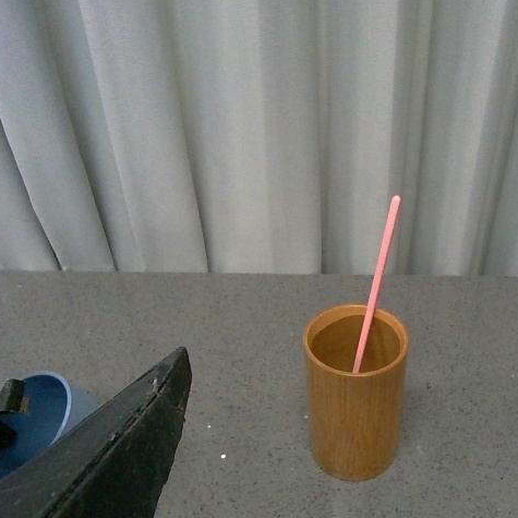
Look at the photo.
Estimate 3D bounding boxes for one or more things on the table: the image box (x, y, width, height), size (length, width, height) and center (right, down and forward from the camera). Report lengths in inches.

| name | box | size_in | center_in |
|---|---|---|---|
| brown cup | [304, 304, 105, 177] | [3.1, 3.0, 5.1] | [3.1, 4.7, 14.1] |

